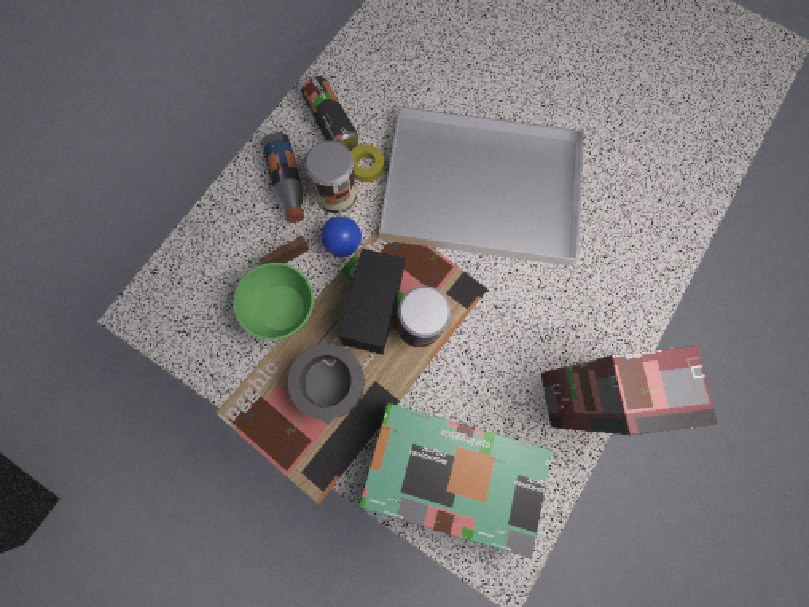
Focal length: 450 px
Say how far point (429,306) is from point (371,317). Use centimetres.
Roughly 8.4 centimeters
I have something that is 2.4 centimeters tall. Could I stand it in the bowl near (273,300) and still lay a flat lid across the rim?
Yes
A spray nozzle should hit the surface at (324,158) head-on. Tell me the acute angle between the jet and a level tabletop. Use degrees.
Roughly 90°
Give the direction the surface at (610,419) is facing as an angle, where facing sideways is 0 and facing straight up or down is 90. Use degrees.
Roughly 0°
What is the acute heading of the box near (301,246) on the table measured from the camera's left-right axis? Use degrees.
Roughly 31°
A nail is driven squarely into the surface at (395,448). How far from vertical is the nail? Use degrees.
Roughly 0°
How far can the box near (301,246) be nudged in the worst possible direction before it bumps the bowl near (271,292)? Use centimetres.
Roughly 0.9 centimeters
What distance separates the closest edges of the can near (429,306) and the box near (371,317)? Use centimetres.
Roughly 0.8 centimeters
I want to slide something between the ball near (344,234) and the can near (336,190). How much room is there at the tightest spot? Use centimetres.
Roughly 2.2 centimeters
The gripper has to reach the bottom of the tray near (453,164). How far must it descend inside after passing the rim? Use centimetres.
Roughly 2.8 centimeters
